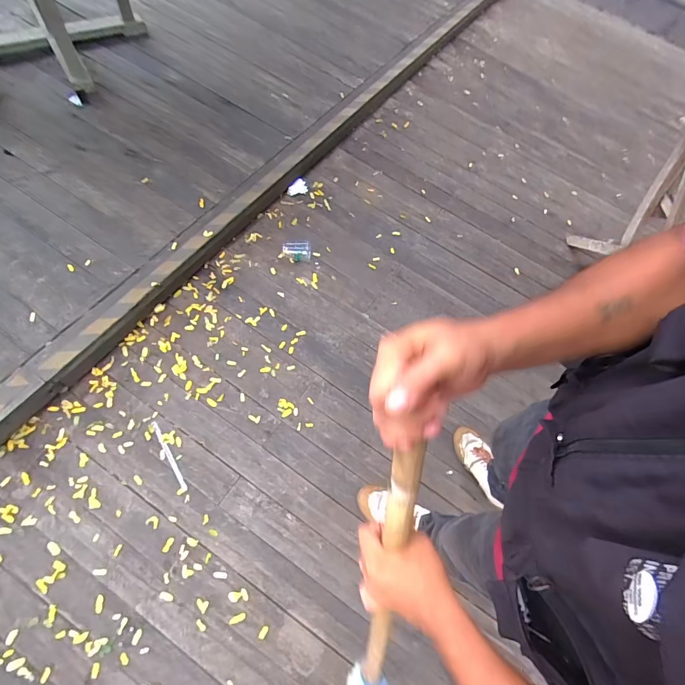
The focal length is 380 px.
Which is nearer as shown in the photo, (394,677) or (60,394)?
(394,677)

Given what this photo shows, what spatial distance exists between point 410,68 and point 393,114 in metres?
0.357

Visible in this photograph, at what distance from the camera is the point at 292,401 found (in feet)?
4.181

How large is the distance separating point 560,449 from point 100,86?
2.179 m

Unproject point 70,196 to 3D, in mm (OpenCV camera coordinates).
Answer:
(-1002, -538, 1401)

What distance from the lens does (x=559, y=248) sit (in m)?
1.748

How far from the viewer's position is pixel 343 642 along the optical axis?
3.285ft

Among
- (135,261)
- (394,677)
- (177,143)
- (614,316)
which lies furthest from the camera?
(177,143)

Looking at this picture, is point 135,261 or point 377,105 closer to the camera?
point 135,261

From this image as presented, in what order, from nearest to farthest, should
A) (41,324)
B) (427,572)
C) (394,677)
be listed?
1. (427,572)
2. (394,677)
3. (41,324)

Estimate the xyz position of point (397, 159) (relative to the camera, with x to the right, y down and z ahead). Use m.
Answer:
(0.262, -0.878, 1.825)

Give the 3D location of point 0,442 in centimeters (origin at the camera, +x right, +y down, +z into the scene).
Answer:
(-100.8, 29.4, 112.0)

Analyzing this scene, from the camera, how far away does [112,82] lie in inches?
66.23

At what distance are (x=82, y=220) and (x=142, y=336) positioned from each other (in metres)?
0.481

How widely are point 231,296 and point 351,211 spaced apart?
2.079ft

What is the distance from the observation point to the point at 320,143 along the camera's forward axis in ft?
5.506

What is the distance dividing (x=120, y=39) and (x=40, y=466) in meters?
1.941

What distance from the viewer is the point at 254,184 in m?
1.494

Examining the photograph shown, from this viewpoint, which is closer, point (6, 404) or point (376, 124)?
point (6, 404)

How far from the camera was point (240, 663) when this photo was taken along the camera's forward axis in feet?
3.176

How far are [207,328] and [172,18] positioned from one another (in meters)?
1.768

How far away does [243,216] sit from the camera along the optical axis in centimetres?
146.3

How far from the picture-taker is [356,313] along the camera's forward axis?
1426 mm
